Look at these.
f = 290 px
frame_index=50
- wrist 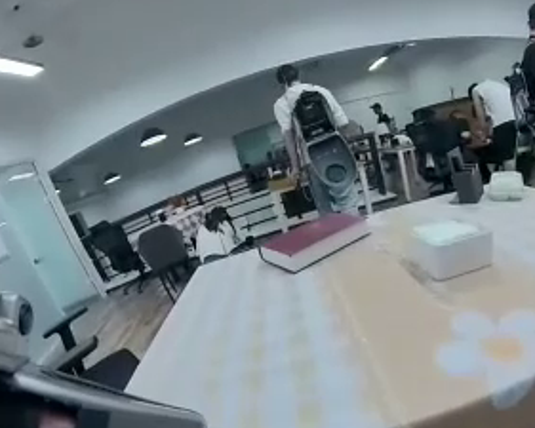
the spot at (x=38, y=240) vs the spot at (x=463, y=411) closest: The spot at (x=463, y=411).
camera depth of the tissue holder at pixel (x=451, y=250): 1.4 feet.
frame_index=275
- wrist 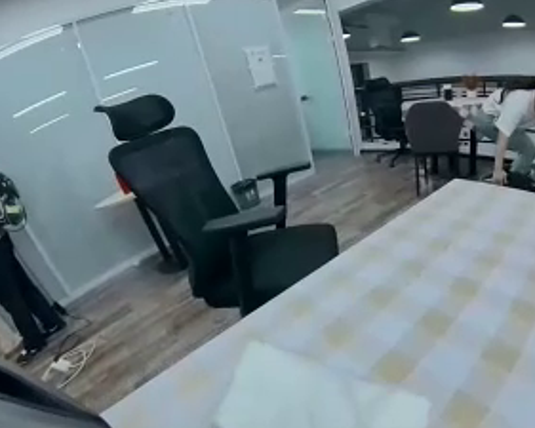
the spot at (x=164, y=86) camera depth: 9.4 feet.
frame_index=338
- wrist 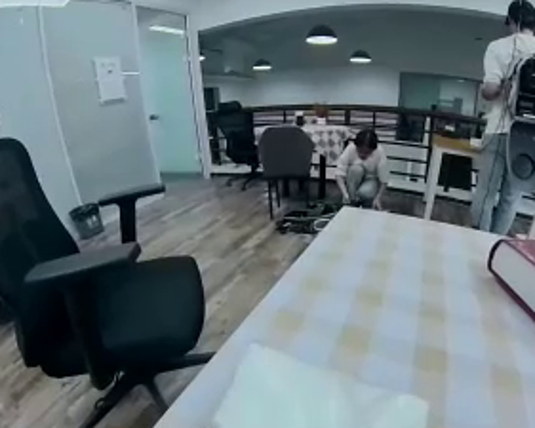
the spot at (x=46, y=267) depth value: 1.6 feet.
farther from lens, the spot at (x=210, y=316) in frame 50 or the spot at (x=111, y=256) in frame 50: The spot at (x=111, y=256) in frame 50.
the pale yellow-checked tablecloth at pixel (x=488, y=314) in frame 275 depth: 0.7 feet.
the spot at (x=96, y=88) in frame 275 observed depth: 8.3 feet.
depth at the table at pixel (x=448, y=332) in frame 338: 0.8 feet.
